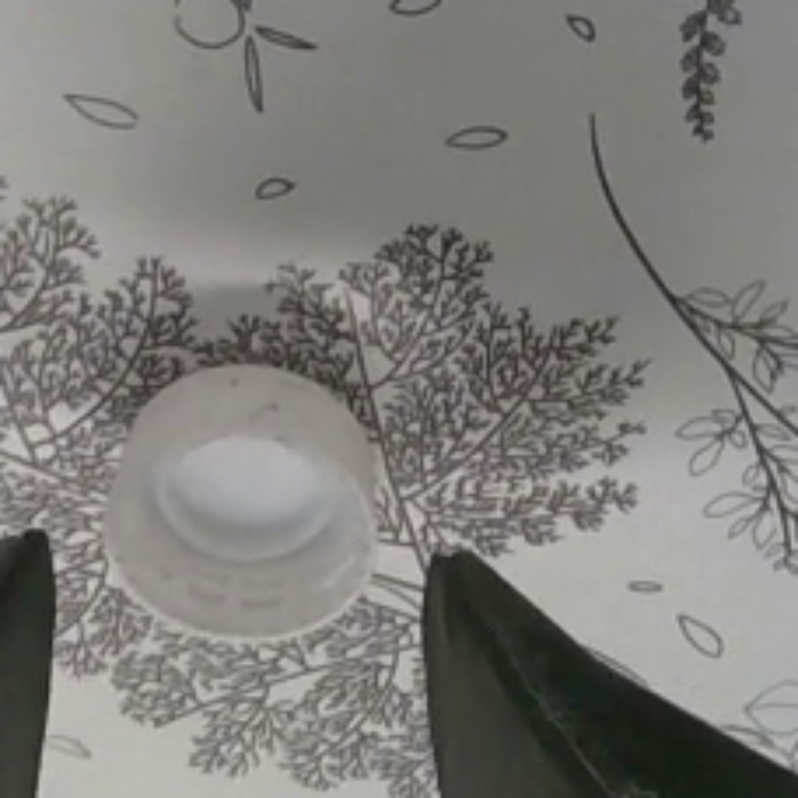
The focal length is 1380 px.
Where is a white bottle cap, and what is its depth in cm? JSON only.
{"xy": [239, 512], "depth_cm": 16.1}
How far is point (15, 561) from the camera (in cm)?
13.4
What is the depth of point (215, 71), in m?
0.138
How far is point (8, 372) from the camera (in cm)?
16.1
